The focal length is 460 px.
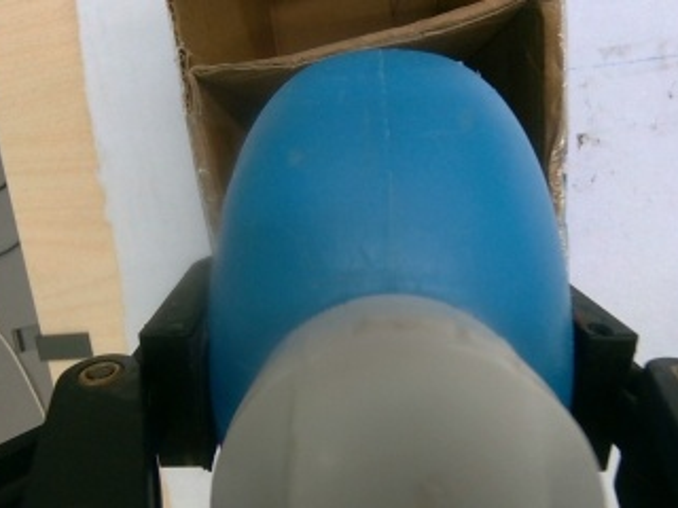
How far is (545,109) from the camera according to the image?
0.402ft

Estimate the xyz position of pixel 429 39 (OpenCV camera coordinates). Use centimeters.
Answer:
(2.4, -5.7, 12.3)

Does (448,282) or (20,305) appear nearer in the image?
(448,282)

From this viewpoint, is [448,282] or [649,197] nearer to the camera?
[448,282]

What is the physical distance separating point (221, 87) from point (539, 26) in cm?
8.8

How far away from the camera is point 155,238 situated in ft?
1.009

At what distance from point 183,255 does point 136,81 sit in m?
0.116

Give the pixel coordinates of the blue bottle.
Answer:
(390, 200)

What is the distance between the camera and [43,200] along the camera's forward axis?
32.6 centimetres

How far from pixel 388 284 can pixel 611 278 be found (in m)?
0.279

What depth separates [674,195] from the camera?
0.915 ft

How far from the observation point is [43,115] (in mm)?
314

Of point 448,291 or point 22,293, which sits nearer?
point 448,291

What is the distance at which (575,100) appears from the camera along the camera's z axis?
27.3 centimetres

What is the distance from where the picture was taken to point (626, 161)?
0.909 feet

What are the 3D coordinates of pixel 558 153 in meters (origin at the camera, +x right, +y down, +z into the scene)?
(0.058, -0.027, 0.123)

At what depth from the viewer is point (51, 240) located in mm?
331
